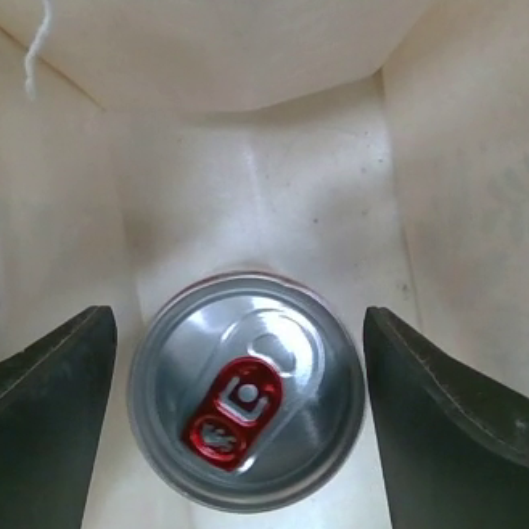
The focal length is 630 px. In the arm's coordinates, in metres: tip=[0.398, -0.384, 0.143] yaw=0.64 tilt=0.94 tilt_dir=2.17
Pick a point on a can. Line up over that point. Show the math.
Can: pixel (248, 393)
Going straight down, the gripper lands at: (237, 323)
Error right in the picture ≈ 0.002 m
Error up in the picture ≈ -0.017 m
Picture right, in the arm's axes = (cos(yaw), sin(yaw)) = (cos(0.64), sin(0.64)) = (0.802, 0.597)
Picture up, in the arm's axes = (-sin(yaw), cos(yaw)) = (-0.597, 0.802)
Move = error right × picture right + error up × picture up = 0.002 × (0.802, 0.597) + (-0.017) × (-0.597, 0.802) = (0.012, -0.012) m
New position = tip + move = (0.398, -0.384) + (0.012, -0.012) = (0.410, -0.396) m
Distance to move = √(0.012² + (-0.012)²) = 0.017 m
Lined up before the move (within 0.02 m)? 0.017 < 0.02, so yes
